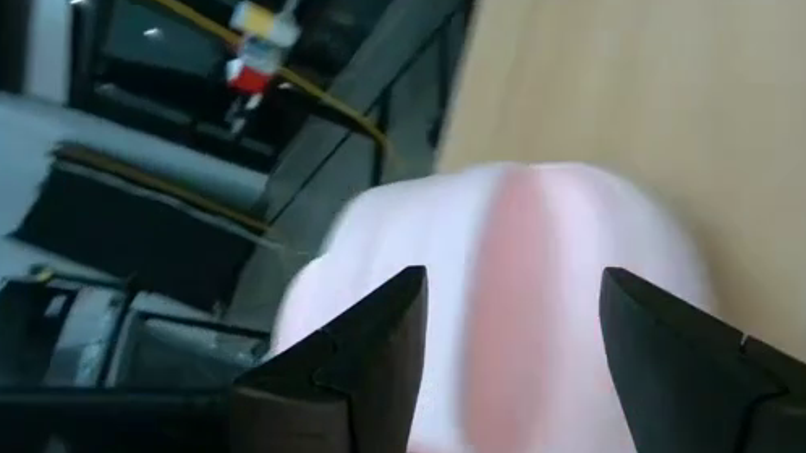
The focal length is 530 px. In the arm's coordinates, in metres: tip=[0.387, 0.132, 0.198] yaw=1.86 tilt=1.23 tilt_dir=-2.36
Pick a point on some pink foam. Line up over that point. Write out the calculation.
Pink foam: pixel (504, 274)
Spot straight below the gripper: (678, 346)
Gap right in the picture ≈ -0.017 m
Gap up in the picture ≈ 0.014 m
Picture right, in the arm's axes = (cos(yaw), sin(yaw)) = (cos(1.86), sin(1.86)) = (-0.285, 0.958)
Picture up, in the arm's axes = (-sin(yaw), cos(yaw)) = (-0.958, -0.285)
Move = gap right * picture right + gap up * picture up = -0.017 * (-0.285, 0.958) + 0.014 * (-0.958, -0.285) = (-0.009, -0.020) m
New position = tip + move = (0.387, 0.132) + (-0.009, -0.020) = (0.378, 0.112) m
Distance to move = sqrt((-0.009)^2 + (-0.020)^2) = 0.022 m
Lined up before the move (within 0.02 m)? 0.022 >= 0.02, so no
